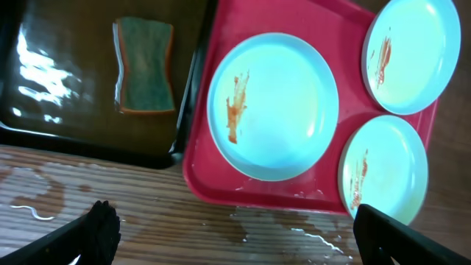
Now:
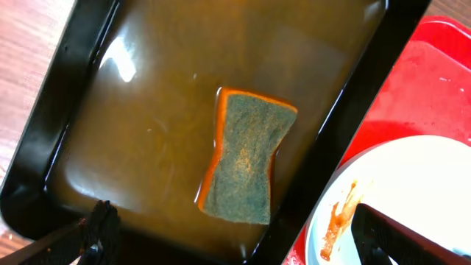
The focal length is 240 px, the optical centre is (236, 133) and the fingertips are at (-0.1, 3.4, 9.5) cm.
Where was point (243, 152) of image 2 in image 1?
[140, 58]
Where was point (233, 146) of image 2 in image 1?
[132, 55]
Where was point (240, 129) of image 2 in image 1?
[133, 42]
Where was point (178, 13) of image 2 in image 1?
out of view
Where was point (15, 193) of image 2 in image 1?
out of view
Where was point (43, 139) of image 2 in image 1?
out of view
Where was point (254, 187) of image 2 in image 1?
[155, 83]
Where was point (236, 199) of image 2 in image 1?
[144, 93]
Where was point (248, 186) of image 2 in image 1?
[150, 82]
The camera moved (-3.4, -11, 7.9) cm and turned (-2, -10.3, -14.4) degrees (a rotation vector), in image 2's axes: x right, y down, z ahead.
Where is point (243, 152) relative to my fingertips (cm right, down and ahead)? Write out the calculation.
Match in image 1: (140, 58)
Lens distortion: small
Without the rotation = (140, 58) rotated by (2, 10.3, 14.4) degrees = (207, 37)
Parallax in y = 37 - 152 = -115 px
Pixels from centre = 37 - 133 = -96 px
Depth = (focal length * move down - pixels from centre * move ahead) / parallax = (240 * (-11) - (-96) * 7.9) / (-115) = (-2640 - (-758.4)) / (-115) = -1881.6 / (-115) = 16.4 cm
Right of the camera = (x - centre x) * depth / focal length = (243 - 236) * 16.4 / 240 = 0.5 cm
Down from the camera = (y - centre y) * depth / focal length = (152 - 133) * 16.4 / 240 = 1.3 cm
From the fingertips = (right, down, depth) - fingertips = (0.5, 1.3, 16.4) - (-0.1, 3.4, 9.5) = (0.6, -2.1, 6.9) cm
Would the fingertips close on that exact spot? no
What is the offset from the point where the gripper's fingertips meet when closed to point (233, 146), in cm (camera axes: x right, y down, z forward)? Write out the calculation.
Match in image 1: (132, 55)
Lens distortion: small
Without the rotation = (132, 55) rotated by (2, 10.3, 14.4) degrees = (201, 33)
Parallax in y = 33 - 146 = -113 px
Pixels from centre = 33 - 133 = -100 px
Depth = (focal length * move down - pixels from centre * move ahead) / parallax = (240 * (-11) - (-100) * 7.9) / (-113) = (-2640 - (-790)) / (-113) = -1850 / (-113) = 16.4 cm
Right of the camera = (x - centre x) * depth / focal length = (233 - 236) * 16.4 / 240 = -0.2 cm
Down from the camera = (y - centre y) * depth / focal length = (146 - 133) * 16.4 / 240 = 0.9 cm
From the fingertips = (right, down, depth) - fingertips = (-0.2, 0.9, 16.4) - (-0.1, 3.4, 9.5) = (-0.1, -2.5, 6.9) cm
Would the fingertips close on that exact spot? no
